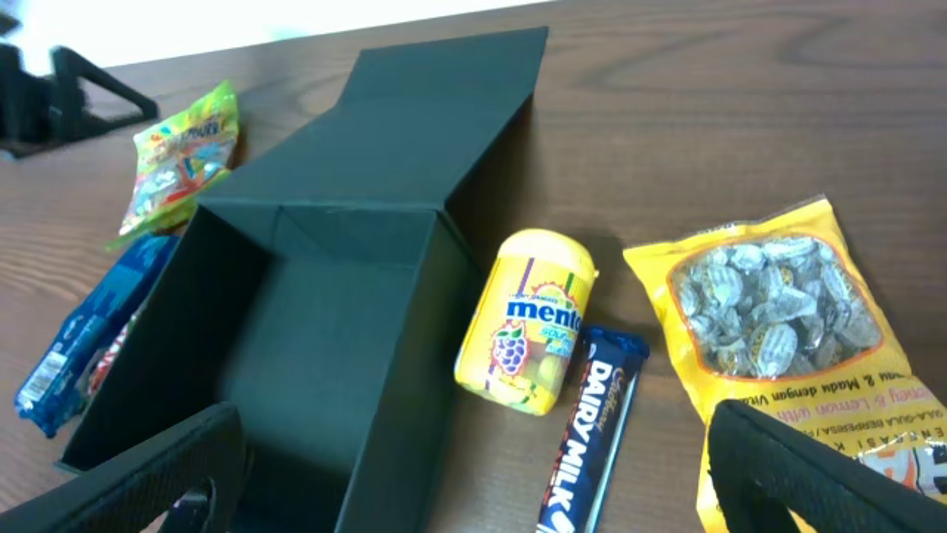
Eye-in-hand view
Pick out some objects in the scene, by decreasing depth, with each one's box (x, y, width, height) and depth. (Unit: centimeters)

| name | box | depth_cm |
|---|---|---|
| yellow candy bag | [109, 81, 129, 166] | 48.5 |
| black open box | [62, 28, 484, 504] | 36.6 |
| blue snack package | [13, 235, 165, 203] | 36.4 |
| yellow mentos container | [454, 229, 142, 186] | 23.7 |
| yellow candy bag | [624, 198, 323, 334] | 22.5 |
| blue snack package | [536, 327, 114, 206] | 22.3 |

